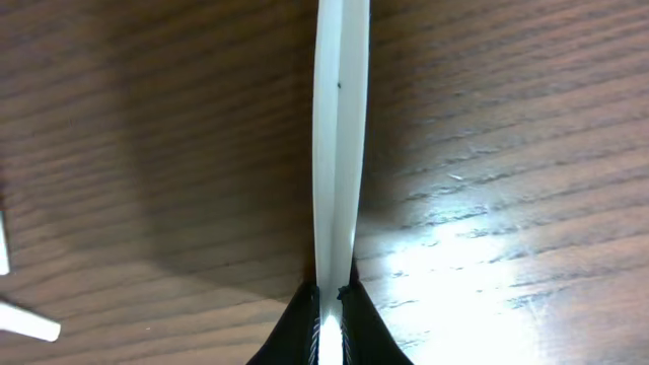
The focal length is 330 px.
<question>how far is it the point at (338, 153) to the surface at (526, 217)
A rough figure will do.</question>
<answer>~53 millimetres</answer>
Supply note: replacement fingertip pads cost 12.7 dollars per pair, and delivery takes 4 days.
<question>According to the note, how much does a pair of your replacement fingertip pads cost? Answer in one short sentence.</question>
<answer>A pair of replacement fingertip pads costs 12.7 dollars.</answer>
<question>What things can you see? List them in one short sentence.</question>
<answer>I can see a long white strip at my dark gripper tips, parts of white objects at the left edge, and a wood-grain surface.</answer>
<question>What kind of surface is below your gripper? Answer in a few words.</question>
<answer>A brown wood-grain surface</answer>
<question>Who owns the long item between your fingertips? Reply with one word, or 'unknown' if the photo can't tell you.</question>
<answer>Unknown</answer>
